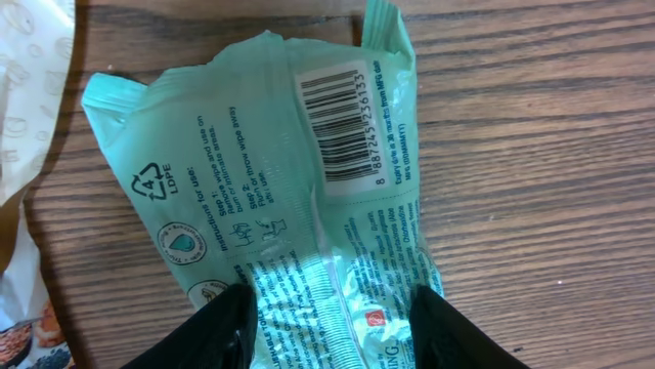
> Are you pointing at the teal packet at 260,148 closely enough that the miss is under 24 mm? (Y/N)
N.
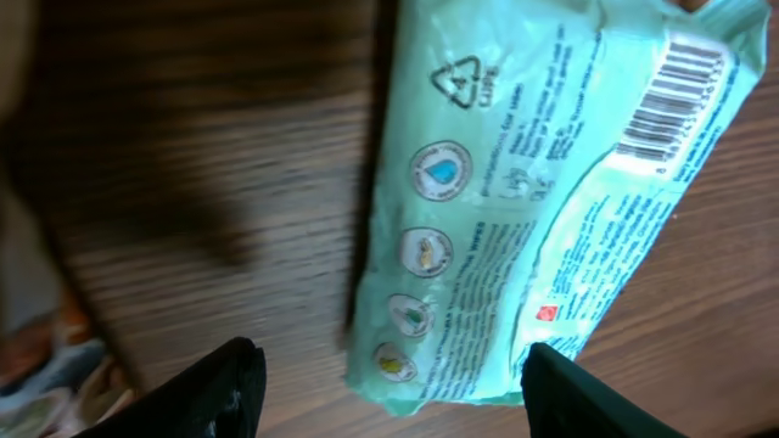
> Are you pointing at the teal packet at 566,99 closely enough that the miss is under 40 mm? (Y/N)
N.
